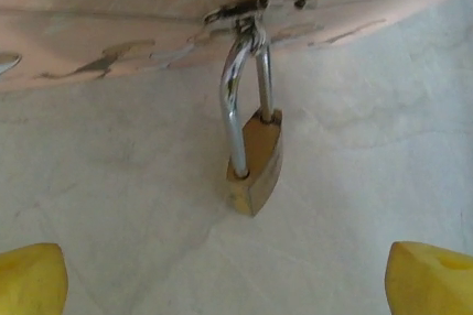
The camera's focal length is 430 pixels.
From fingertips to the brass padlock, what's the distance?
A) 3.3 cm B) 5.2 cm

B

